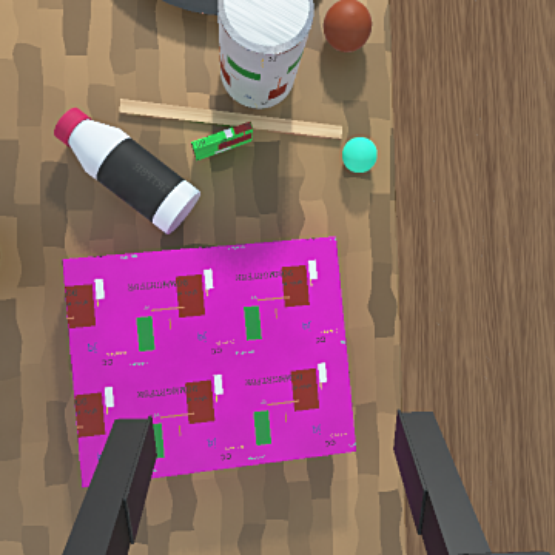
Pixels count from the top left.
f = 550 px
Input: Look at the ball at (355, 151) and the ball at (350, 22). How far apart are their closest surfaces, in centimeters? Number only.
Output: 8
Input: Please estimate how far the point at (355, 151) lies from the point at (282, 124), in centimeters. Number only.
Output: 7
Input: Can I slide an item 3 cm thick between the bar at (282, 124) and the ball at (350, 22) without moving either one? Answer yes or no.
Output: yes
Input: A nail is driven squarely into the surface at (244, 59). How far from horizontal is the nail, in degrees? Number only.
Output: 0
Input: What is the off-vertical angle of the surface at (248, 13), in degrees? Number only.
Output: 90
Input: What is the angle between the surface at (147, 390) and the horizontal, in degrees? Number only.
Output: 0
